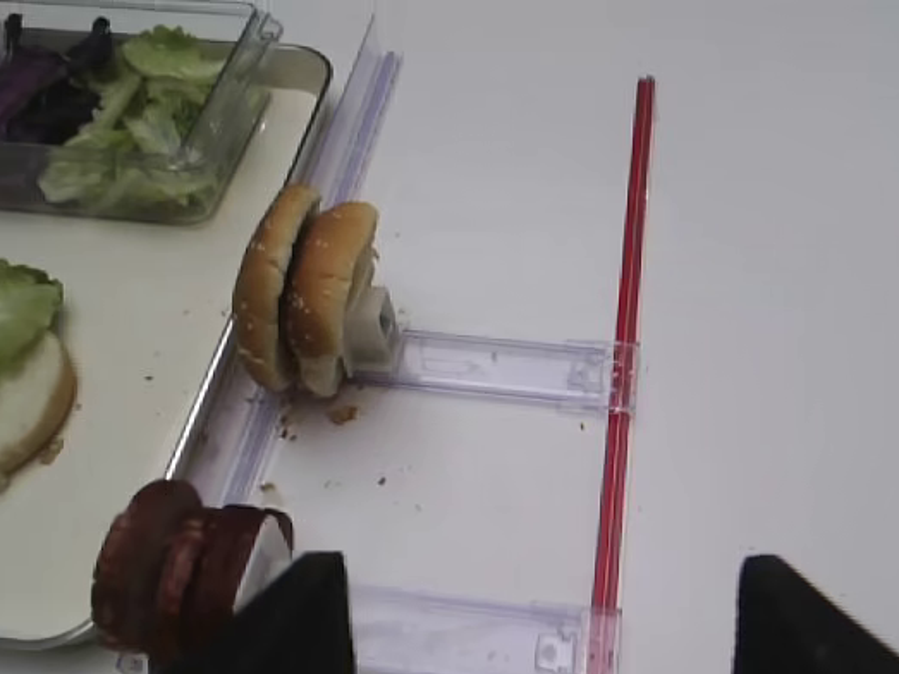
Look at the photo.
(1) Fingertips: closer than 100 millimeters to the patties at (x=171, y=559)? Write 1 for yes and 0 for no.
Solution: 0
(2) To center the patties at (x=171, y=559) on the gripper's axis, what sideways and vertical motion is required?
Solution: left by 128 millimeters, down by 88 millimeters
